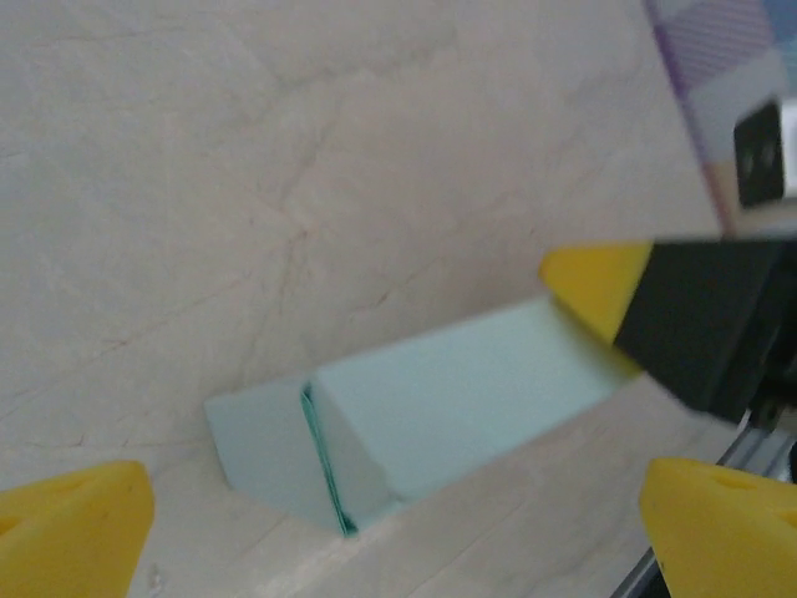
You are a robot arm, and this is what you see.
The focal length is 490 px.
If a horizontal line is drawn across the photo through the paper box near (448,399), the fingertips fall below it.
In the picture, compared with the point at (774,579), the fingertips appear higher.
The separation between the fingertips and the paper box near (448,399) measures 0.044 m.
